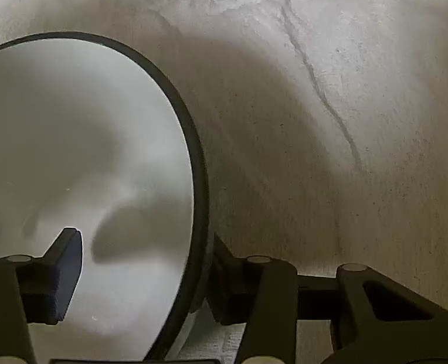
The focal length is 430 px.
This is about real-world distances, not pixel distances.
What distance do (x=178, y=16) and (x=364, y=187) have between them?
0.12 meters

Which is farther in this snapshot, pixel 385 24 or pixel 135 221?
pixel 385 24

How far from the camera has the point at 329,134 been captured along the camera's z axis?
17.7cm

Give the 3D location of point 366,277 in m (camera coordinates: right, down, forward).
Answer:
(0.031, 0.020, 0.088)

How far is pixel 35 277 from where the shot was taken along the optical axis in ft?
0.31

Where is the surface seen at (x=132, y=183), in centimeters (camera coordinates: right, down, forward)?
(-3.2, 0.1, 15.2)

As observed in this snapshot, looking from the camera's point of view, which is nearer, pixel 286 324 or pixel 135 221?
pixel 286 324

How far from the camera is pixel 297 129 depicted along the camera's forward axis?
181 mm

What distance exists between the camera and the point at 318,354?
14.2 centimetres

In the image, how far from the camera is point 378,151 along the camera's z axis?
0.17m

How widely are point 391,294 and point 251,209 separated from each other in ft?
0.33

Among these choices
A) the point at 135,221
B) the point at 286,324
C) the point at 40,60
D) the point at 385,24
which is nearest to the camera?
the point at 286,324

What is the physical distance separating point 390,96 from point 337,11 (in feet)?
0.16

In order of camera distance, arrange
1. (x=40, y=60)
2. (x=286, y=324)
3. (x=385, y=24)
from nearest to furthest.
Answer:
(x=286, y=324)
(x=40, y=60)
(x=385, y=24)

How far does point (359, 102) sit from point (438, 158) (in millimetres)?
41

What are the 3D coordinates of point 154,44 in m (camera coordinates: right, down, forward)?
(-0.034, -0.069, 0.209)

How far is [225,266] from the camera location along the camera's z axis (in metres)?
0.10

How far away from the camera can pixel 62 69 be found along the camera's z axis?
0.14 metres

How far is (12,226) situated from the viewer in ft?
0.53

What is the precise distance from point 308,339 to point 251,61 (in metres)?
0.12

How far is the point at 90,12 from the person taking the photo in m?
0.23

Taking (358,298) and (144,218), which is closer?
(358,298)

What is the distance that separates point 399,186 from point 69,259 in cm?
12.5
